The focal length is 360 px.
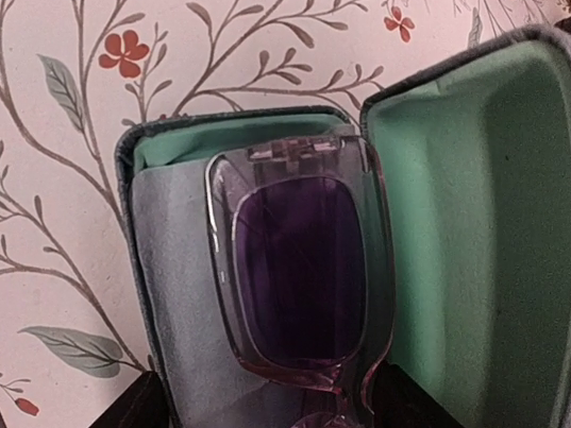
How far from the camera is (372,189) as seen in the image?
0.09 metres

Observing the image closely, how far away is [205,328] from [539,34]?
3.73 inches

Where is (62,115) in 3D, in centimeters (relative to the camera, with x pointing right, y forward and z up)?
(-6.6, 9.1, 2.9)

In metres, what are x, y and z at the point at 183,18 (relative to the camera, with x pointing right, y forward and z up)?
(-0.032, 0.101, 0.063)

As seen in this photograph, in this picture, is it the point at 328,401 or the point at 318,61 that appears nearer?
the point at 328,401

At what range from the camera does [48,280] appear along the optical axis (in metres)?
0.09

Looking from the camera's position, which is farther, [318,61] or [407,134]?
[318,61]

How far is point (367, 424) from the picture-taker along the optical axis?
0.10m

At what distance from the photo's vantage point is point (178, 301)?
0.09 m

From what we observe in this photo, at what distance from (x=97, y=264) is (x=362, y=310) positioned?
0.08 meters

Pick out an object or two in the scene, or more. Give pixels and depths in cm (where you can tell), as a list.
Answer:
- open grey case (476, 216)
- pale translucent sunglasses (296, 269): 9.0 cm

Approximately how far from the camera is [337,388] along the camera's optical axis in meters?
0.09

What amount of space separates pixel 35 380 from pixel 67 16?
0.12 metres

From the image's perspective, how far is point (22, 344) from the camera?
0.289ft

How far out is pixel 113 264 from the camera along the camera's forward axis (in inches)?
3.84

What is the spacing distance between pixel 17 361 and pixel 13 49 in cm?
10.1

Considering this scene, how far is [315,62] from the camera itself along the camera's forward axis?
0.379ft
